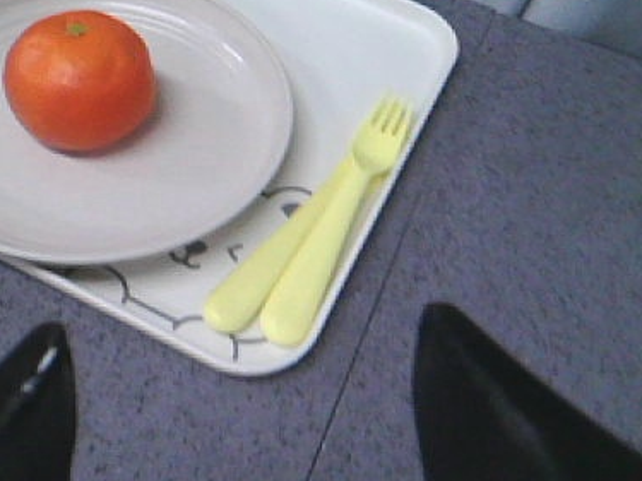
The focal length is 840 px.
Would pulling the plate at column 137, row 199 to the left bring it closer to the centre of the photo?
no

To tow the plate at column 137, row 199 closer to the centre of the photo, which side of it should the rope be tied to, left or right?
right

